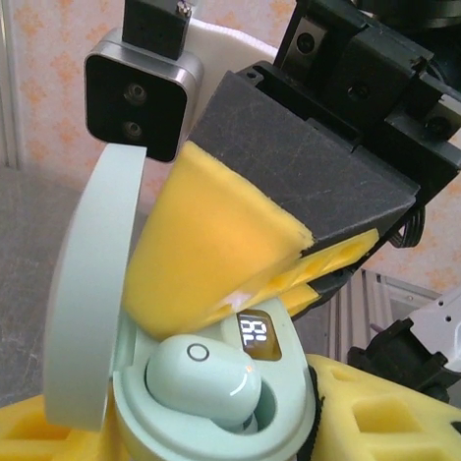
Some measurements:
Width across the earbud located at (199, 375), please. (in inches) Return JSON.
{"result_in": 0.5}
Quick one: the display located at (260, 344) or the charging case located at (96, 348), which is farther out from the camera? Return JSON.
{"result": "display"}
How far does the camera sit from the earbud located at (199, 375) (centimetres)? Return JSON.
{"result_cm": 6.4}
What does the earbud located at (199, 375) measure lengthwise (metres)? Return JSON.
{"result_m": 0.020}
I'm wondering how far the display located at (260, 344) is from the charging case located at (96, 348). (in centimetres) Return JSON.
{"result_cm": 3.8}
